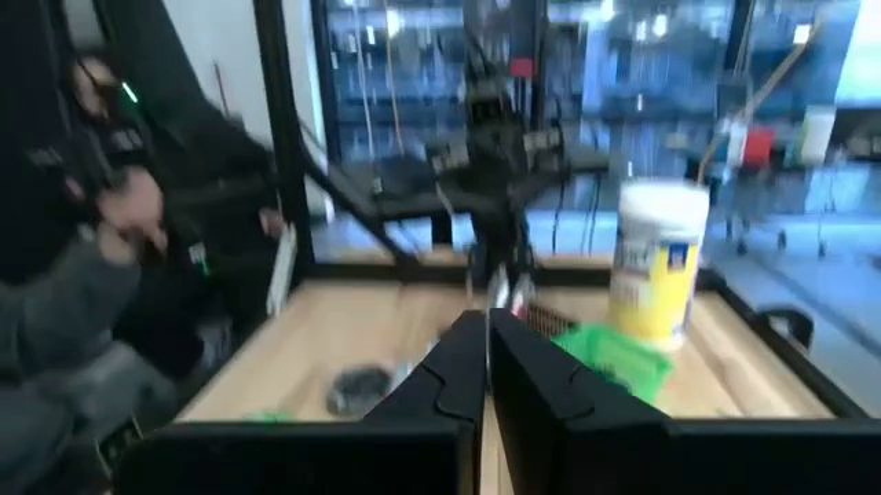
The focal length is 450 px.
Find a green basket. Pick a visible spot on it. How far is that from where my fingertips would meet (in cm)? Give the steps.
Where the fingertips would meet: at (493, 323), depth ≈ 10.9 cm
Green basket: at (607, 351), depth ≈ 55.6 cm
Ahead = object depth - fingertip depth = 55.6 - 10.9 = 44.7 cm
Right of the fingertips ≈ 18.7 cm
Down from the fingertips ≈ 11.1 cm
Total distance = √(ahead² + right² + down²) = √(44.7² + 18.7² + 11.1²) = 49.7 cm
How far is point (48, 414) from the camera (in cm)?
67.5
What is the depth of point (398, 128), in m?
3.561
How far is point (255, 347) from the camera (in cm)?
64.4
